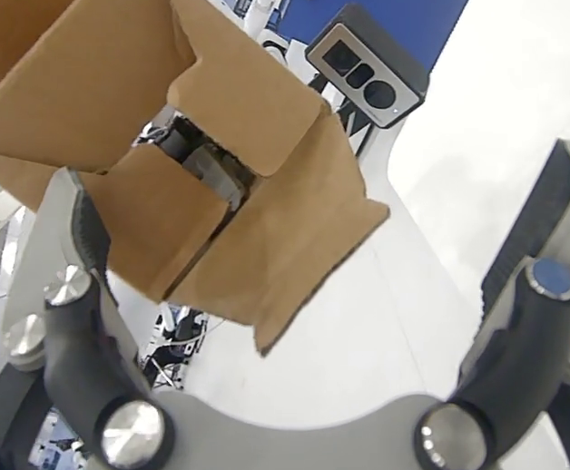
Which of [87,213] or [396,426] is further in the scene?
[87,213]

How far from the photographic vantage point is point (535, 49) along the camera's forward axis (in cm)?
38.1

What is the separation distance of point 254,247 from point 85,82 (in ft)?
0.238

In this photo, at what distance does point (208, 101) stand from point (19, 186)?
0.209 ft

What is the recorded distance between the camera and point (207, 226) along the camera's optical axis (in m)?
0.149

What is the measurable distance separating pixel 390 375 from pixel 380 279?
16.45 inches

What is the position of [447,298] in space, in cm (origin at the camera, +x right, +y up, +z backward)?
(57.5, -21.2, -158.7)

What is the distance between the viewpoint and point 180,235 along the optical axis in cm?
15.1

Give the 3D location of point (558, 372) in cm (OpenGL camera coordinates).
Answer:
(4.1, -2.0, -6.9)

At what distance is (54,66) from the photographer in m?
0.123

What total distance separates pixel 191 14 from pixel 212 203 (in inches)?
2.43

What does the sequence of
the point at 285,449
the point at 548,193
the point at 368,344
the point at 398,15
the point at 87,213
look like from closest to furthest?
the point at 285,449
the point at 548,193
the point at 87,213
the point at 398,15
the point at 368,344

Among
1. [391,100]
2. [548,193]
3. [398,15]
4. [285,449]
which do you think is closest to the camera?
[285,449]

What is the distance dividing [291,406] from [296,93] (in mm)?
2531

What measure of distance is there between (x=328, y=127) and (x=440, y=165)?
1.239 feet

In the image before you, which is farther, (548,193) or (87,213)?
(87,213)

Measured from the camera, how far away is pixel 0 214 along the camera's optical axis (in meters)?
5.897

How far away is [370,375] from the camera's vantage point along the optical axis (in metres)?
1.899

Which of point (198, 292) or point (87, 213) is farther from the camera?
point (198, 292)

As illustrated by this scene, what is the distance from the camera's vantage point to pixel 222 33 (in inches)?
5.00

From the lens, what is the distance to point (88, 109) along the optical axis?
0.428 feet

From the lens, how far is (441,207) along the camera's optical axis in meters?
0.450

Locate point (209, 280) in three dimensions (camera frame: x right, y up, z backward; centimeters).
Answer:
(-2.2, -1.4, -14.4)
